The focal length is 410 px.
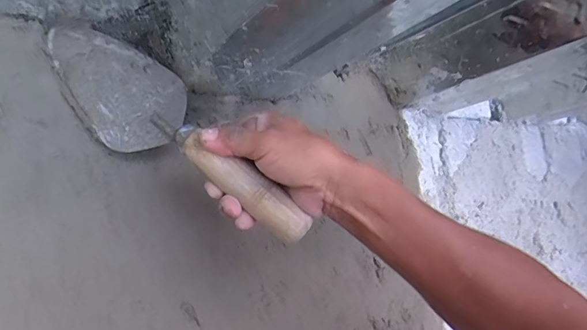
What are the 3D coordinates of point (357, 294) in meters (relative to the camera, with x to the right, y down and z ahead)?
(0.078, 0.159, 0.511)

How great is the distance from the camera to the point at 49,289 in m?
0.333

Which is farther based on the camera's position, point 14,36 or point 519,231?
point 519,231

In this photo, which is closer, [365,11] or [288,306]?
[365,11]

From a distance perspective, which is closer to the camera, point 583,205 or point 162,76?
point 162,76

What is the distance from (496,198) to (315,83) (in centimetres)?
43.6

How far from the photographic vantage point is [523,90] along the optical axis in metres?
0.755

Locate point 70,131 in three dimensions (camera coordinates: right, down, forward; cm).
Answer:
(-19.5, -2.9, 36.1)

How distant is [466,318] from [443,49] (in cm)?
32.8

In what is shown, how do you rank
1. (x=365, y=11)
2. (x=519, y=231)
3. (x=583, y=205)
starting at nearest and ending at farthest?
(x=365, y=11) → (x=519, y=231) → (x=583, y=205)

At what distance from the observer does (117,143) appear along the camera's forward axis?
0.371 m

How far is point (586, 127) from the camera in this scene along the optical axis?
1.003 meters

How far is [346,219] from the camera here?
1.079 ft

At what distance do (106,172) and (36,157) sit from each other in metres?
0.056

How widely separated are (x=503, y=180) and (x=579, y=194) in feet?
0.997

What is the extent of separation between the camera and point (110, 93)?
14.89 inches

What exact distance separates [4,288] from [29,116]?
0.138 m

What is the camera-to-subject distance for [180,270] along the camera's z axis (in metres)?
0.394

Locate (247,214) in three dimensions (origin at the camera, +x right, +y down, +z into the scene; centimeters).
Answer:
(-3.7, 4.0, 33.6)

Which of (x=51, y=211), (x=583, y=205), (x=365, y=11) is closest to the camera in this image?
(x=365, y=11)

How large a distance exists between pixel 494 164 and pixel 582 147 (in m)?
0.394

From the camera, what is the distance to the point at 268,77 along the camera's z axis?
419 millimetres

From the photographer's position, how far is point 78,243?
35.1 cm
